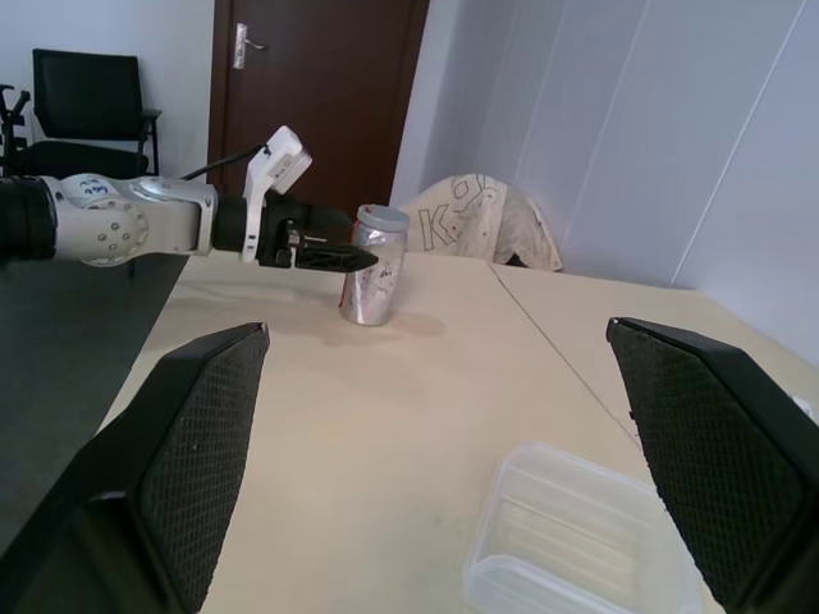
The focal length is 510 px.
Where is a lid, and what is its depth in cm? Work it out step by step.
Pixel: (385, 218)
Endpoints: (359, 212), (408, 224)
Size in pixels = √((408 − 359)² + (224 − 212)²) = 50 px
Actual size ≈ 4.7 cm
Depth = focal length × actual size / size in pixels = 510 × 4.7 / 50 = 47.9 cm
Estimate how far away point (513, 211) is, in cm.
134.7
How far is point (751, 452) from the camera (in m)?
0.064
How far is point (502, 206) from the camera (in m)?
1.370
